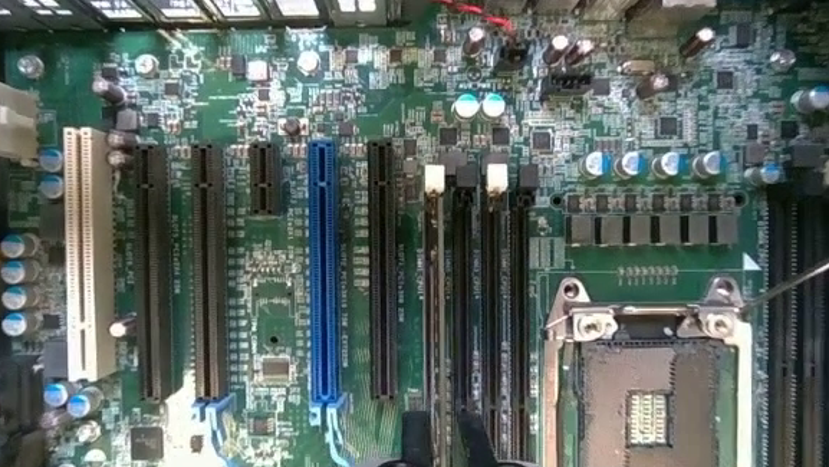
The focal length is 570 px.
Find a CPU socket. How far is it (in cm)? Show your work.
Pixel: (645, 408)
Endpoints: (543, 400), (751, 398)
Apparent size = sqrt((751 - 543)^2 + (400 - 398)^2) = 208 px
True size ≈ 7.6 cm
Distance from the camera = focal length * true size / apparent size = 570 * 7.6 / 208 = 20.8 cm
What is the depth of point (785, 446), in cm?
20.4
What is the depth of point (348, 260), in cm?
20.4
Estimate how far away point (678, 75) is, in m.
0.202
